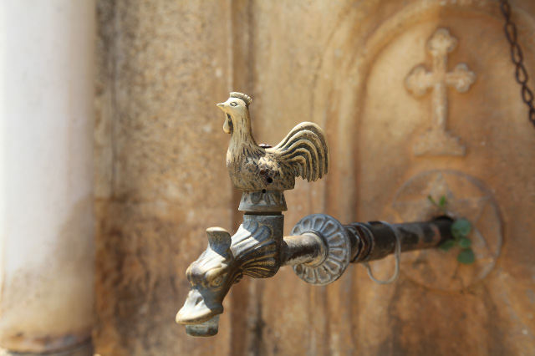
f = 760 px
So is the metal pipe at x=386, y=237 further from the camera than 100 cm, would you say? (Y/N)
N
Camera distance of the round metal rosette?
57.8 cm
What depth does the camera see the surface at x=286, y=38 at?
85.4 cm
Tell me the distance between the metal pipe at x=386, y=237 and the round metal rosette at x=332, y=246.
7.5 cm
Compute the depth of the surface at x=234, y=168 in camera coordinates.
53.4 cm
Camera-to-surface at x=369, y=17 range?
78.8 cm
Give me the range from the camera to the surface at x=2, y=40.
83.4 cm
For the log: distance between the surface at x=2, y=40 and the surface at x=234, y=168?
42.8 cm
